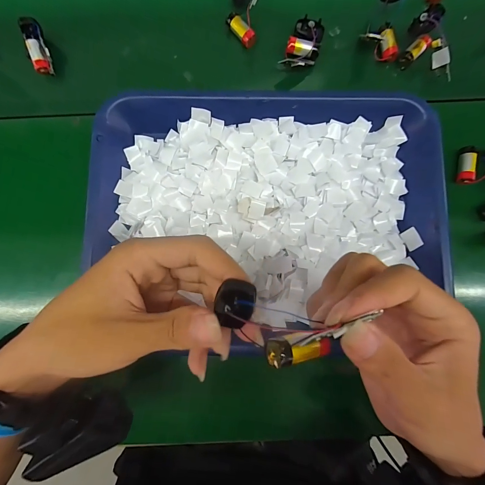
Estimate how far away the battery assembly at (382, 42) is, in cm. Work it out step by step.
Edge pixels: (380, 27), (393, 61)
Real size ≈ 4.0 cm
Size in pixels = sqrt((393 - 380)^2 + (61 - 27)^2) = 36 px
Focal length ≈ 280 px
Depth = focal length * real size / size in pixels = 280 * 4.0 / 36 = 31.1 cm
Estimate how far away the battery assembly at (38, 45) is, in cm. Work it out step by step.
Edge pixels: (26, 16), (46, 74)
Real size ≈ 6.6 cm
Size in pixels = sqrt((46 - 26)^2 + (74 - 16)^2) = 61 px
Depth = focal length * real size / size in pixels = 280 * 6.6 / 61 = 30.3 cm
